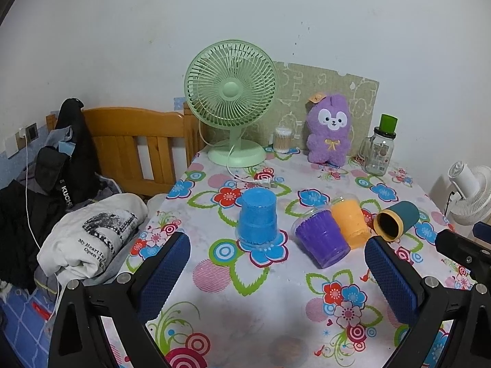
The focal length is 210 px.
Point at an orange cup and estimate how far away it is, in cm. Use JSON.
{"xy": [349, 222], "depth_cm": 33.2}
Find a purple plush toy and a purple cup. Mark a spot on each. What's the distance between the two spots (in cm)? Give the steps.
Purple plush toy: pixel (329, 133), depth ≈ 60.5 cm
Purple cup: pixel (322, 237), depth ≈ 29.7 cm
Gap in the image plane ≈ 23.1 cm
Depth gap = 60.5 − 29.7 = 30.8 cm
Straight-line distance = √(gap in the image plane² + depth gap²) = √(23.1² + 30.8²) = 38.5 cm
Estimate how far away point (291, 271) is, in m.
0.297
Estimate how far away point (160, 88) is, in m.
0.612
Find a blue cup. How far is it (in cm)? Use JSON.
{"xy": [256, 222], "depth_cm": 31.5}
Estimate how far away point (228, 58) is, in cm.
40.5
